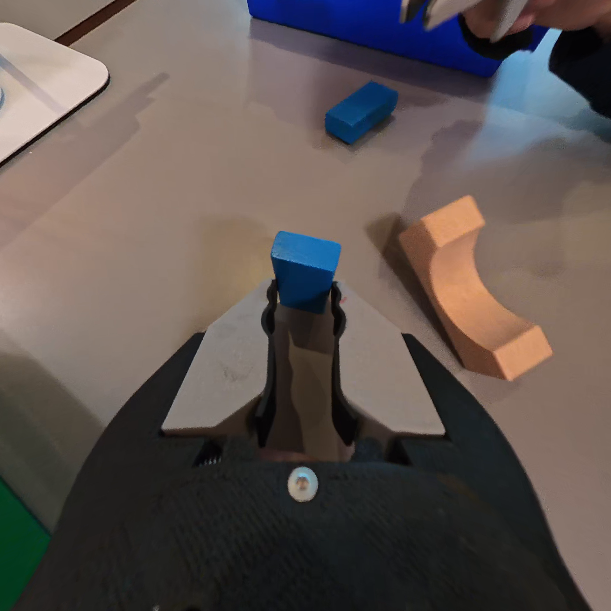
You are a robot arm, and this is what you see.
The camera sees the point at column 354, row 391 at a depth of 7.3 centimetres.
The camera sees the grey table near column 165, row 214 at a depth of 19.0 centimetres.
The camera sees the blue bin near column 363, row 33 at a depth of 26.1 centimetres.
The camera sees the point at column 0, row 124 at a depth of 21.2 centimetres.
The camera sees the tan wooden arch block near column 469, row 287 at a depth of 15.3 centimetres.
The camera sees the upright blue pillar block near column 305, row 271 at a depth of 11.4 centimetres.
